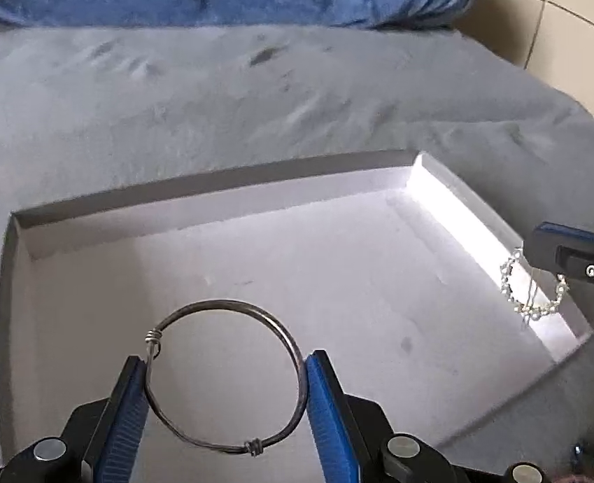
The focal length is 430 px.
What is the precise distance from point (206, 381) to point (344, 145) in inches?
10.73

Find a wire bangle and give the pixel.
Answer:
(226, 381)

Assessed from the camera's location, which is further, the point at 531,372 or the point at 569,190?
the point at 569,190

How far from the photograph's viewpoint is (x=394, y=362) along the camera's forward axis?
21.7 centimetres

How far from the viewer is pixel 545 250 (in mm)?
181

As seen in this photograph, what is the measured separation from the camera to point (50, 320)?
197 mm

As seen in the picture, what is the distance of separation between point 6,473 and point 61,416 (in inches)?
4.79

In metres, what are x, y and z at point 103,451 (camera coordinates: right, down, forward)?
(-0.037, 0.041, 0.071)

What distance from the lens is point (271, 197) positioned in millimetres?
284

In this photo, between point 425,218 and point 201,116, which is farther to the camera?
point 201,116

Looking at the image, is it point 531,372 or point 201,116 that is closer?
point 531,372

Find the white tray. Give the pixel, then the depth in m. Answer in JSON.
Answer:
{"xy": [61, 247], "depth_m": 0.231}

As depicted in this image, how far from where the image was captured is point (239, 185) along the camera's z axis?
0.27 metres

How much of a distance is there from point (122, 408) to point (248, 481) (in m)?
0.10

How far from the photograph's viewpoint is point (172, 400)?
180mm

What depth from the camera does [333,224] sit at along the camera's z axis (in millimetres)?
292

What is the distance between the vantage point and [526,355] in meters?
0.23

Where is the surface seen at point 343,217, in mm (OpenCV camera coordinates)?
(33, -17, 299)

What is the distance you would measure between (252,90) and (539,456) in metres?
0.43
